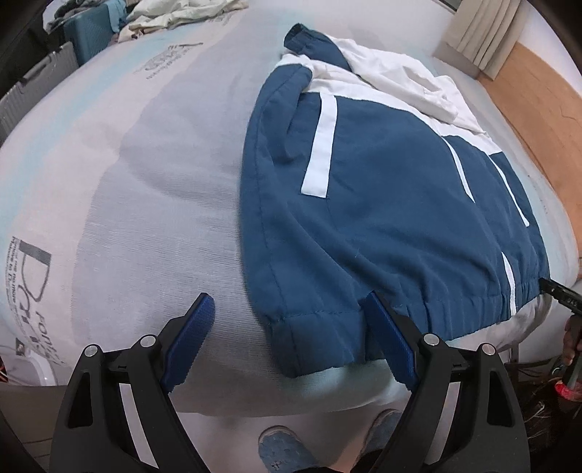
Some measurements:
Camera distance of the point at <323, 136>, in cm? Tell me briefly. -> The depth is 19 centimeters.
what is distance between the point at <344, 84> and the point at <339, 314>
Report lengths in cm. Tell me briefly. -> Roughly 29 centimeters in a straight line.
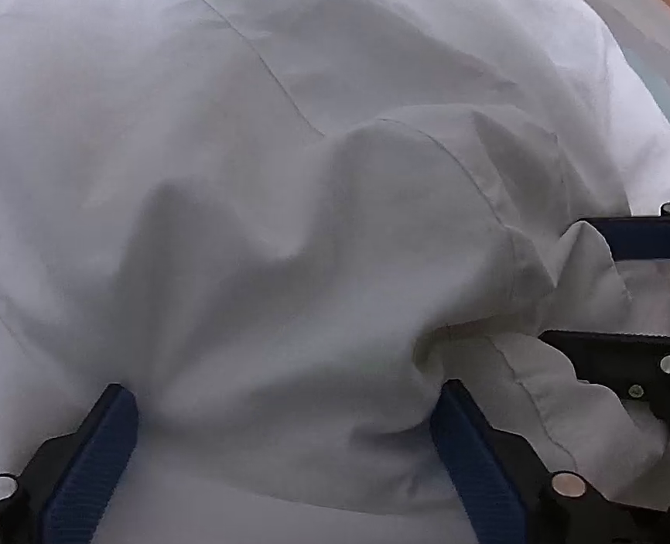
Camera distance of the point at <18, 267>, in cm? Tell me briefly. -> The depth is 9 centimeters.
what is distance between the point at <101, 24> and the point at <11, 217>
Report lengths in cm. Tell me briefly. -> Roughly 8 centimeters in a straight line.
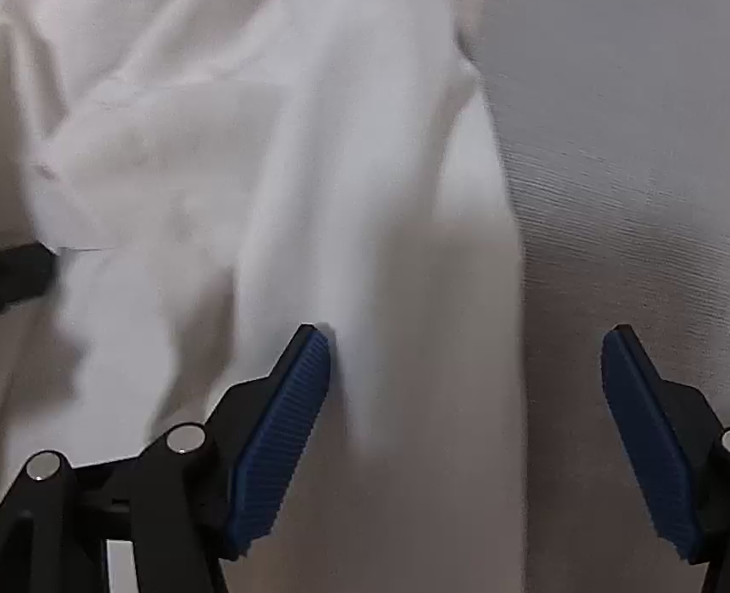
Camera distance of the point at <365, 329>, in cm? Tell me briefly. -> The depth is 12 centimeters.
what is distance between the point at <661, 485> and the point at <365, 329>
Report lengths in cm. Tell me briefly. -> Roughly 7 centimeters in a straight line.
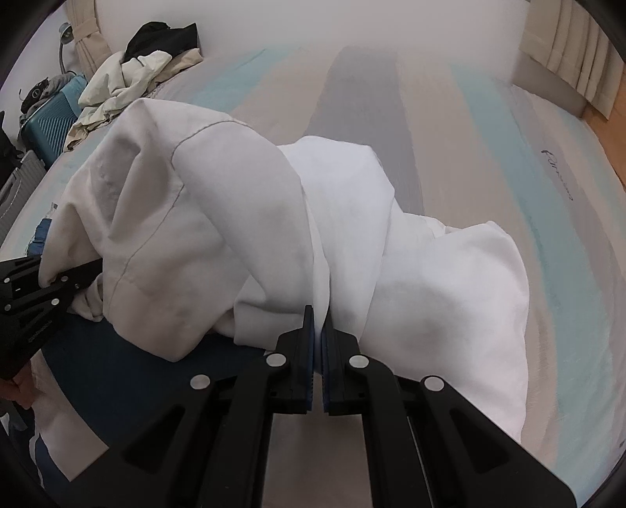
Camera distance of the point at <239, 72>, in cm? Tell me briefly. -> The depth is 46 centimeters.
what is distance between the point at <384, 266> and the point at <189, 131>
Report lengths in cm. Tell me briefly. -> Roughly 13 centimeters in a straight line.
